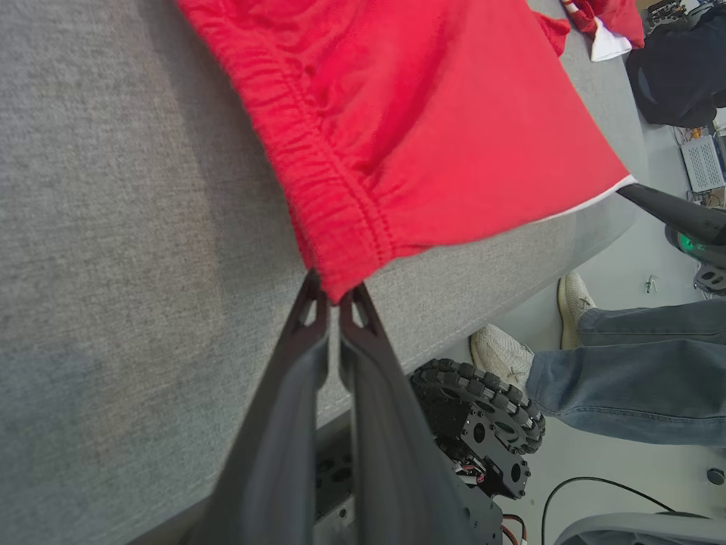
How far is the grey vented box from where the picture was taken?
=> ~217.1 cm
